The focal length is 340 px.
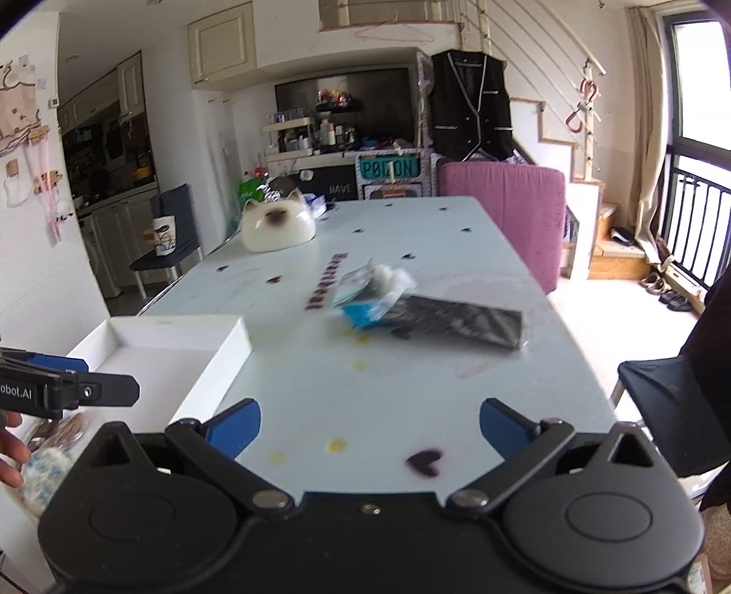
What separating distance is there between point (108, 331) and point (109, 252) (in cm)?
266.4

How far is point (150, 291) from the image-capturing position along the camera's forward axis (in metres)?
2.233

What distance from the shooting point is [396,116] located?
79.36 inches

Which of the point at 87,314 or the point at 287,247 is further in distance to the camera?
the point at 87,314

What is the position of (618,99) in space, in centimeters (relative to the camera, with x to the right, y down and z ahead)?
(186.3, -163.7, 165.1)

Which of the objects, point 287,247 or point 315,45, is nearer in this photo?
point 287,247

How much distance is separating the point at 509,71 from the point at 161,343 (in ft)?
6.703

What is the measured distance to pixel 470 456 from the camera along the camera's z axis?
0.831ft

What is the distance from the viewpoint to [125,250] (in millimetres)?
2233

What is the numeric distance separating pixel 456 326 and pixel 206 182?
2141mm

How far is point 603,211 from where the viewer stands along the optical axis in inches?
78.18

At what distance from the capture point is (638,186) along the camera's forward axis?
1903 millimetres

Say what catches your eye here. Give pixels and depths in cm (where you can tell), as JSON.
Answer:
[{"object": "pink cushion", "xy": [503, 205], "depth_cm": 168.6}, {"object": "flat black packet", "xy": [457, 320], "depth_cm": 41.5}, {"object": "blue packet", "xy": [363, 312], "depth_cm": 43.3}, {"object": "white cat-shaped ornament", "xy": [279, 225], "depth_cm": 70.0}, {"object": "dark chair", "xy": [667, 402]}]

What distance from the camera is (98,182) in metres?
2.233

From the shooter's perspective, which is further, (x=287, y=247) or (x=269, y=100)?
(x=269, y=100)

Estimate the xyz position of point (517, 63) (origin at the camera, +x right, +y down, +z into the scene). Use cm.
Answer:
(82.3, -143.1, 139.7)

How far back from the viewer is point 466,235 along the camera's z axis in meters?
0.716

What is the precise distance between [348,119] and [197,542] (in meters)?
2.346
